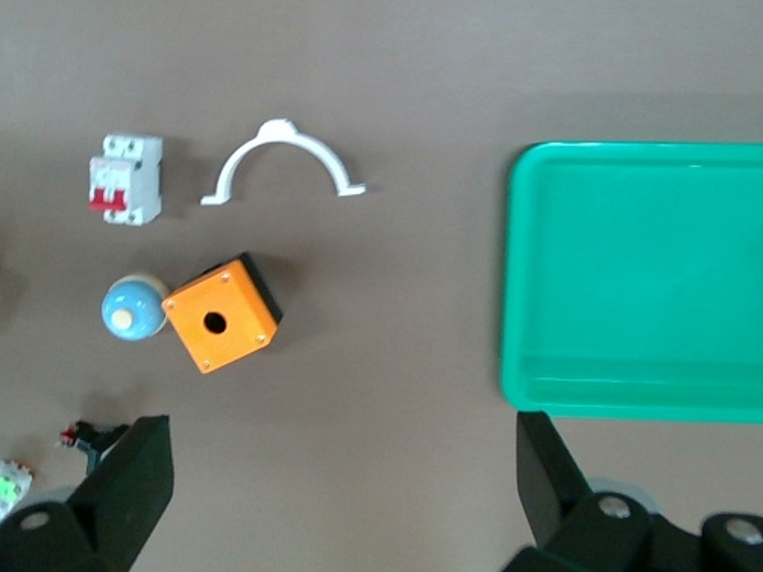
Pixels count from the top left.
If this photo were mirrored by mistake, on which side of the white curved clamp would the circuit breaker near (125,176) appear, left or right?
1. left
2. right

2.

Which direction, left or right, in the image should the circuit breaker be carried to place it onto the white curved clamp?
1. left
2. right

2.

